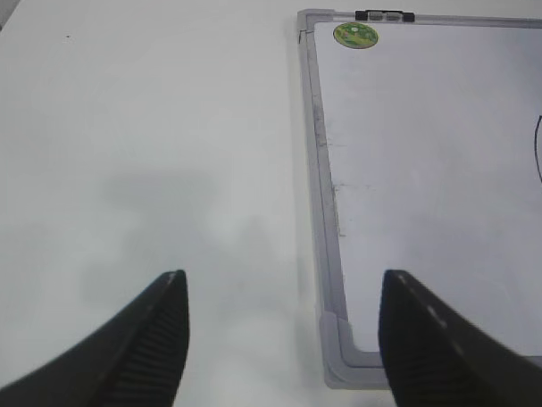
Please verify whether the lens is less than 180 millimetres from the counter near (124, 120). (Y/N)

N

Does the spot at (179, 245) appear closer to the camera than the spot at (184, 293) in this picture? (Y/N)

N

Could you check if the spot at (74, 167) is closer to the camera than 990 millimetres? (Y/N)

Y

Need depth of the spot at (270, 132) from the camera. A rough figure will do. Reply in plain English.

The spot at (270, 132) has a depth from the camera of 437 millimetres.

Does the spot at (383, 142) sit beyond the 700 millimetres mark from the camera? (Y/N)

N

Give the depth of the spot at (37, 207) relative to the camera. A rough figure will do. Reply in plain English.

The spot at (37, 207) appears at a camera distance of 372 millimetres.

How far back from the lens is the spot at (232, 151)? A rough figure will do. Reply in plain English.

The spot at (232, 151) appears at a camera distance of 420 millimetres.

